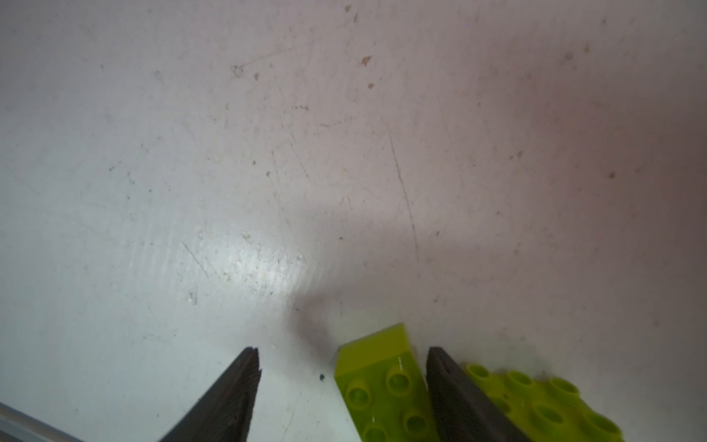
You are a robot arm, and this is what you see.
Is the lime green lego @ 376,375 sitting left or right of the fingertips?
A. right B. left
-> A
